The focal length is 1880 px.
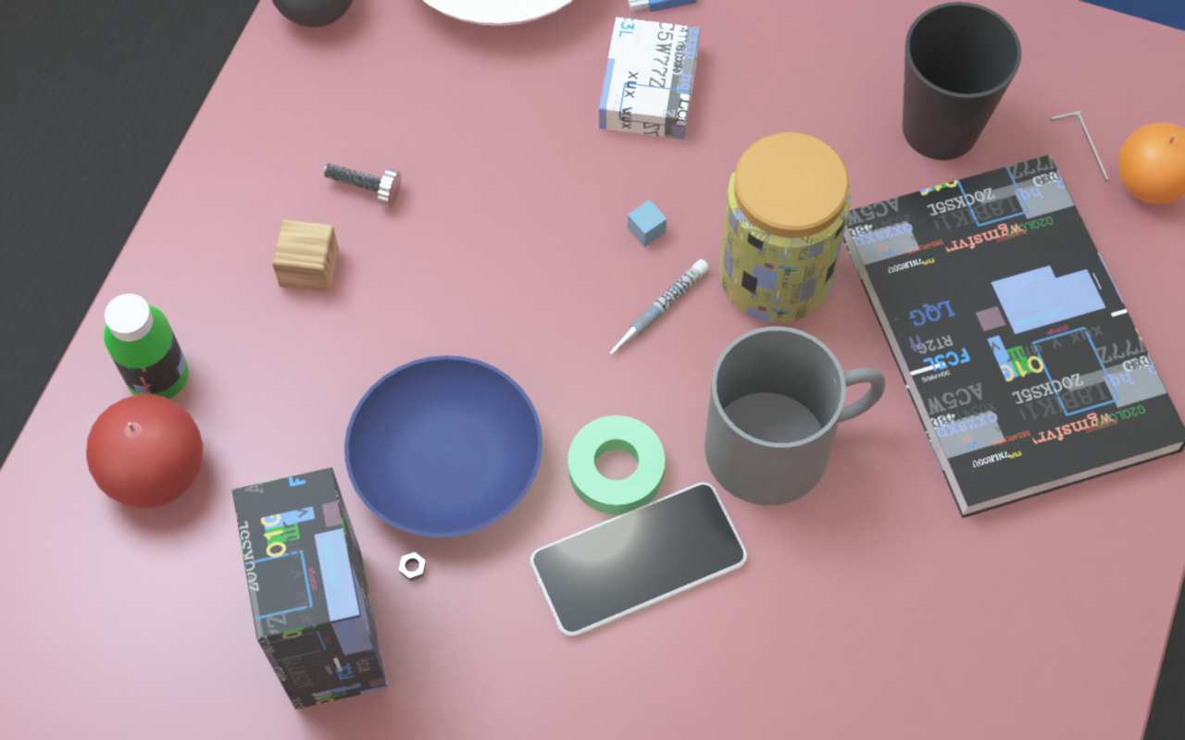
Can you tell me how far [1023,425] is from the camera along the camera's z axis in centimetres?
132.9

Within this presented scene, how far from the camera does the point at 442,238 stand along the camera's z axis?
142.5cm

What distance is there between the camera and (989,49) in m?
1.410

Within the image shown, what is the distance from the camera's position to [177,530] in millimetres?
1324

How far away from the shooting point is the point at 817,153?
1.293 meters

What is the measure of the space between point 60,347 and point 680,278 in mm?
1264

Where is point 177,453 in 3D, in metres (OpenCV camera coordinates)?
(-0.283, 0.057, 1.284)

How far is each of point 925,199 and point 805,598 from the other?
12.74 inches

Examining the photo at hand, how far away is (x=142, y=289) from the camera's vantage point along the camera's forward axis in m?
1.408

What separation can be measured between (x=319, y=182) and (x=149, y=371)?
0.217 m

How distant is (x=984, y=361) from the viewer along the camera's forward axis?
1.352 meters

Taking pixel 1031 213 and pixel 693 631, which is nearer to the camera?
pixel 693 631

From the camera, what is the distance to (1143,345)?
1.357 meters

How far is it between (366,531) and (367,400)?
92mm

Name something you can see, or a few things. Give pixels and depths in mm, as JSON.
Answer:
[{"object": "bottle", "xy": [144, 348], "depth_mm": 1303}, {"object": "pen", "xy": [663, 302], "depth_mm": 1388}]

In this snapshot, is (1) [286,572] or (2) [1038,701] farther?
(2) [1038,701]

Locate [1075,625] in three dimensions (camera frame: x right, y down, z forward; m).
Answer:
(0.331, 0.175, 1.289)

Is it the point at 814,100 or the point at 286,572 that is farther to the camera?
the point at 814,100
